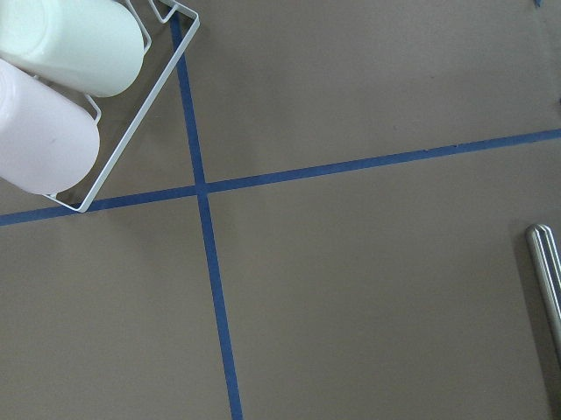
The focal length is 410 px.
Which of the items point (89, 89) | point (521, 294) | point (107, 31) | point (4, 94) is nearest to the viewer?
point (4, 94)

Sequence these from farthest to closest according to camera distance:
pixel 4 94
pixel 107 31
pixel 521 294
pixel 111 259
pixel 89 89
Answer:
1. pixel 521 294
2. pixel 111 259
3. pixel 89 89
4. pixel 107 31
5. pixel 4 94

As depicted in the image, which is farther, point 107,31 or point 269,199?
point 269,199

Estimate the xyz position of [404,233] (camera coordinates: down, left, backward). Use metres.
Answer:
(0.021, -0.124, -0.410)

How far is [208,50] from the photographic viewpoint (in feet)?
1.362

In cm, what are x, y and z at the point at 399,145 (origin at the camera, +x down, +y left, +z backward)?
(-6.9, -12.2, -42.1)

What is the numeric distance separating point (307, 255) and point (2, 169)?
0.256 m

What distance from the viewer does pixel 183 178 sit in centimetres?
39.7

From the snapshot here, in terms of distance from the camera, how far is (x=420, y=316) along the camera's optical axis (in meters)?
0.402

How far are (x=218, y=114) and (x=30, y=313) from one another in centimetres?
25.5

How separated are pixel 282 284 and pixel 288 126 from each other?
0.521 feet

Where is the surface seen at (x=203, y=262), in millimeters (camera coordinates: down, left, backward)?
(48, 74, -389)

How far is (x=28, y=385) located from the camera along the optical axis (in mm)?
361

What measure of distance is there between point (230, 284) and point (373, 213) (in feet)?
0.519

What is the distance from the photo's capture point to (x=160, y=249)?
38.7cm

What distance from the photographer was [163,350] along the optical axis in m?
0.376

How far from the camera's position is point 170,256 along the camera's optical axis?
1.269ft

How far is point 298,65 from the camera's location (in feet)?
1.385

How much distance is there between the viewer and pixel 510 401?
1.311ft

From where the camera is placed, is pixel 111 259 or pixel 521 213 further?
pixel 521 213

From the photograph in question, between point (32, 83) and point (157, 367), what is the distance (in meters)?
0.257

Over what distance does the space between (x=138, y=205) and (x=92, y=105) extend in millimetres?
104
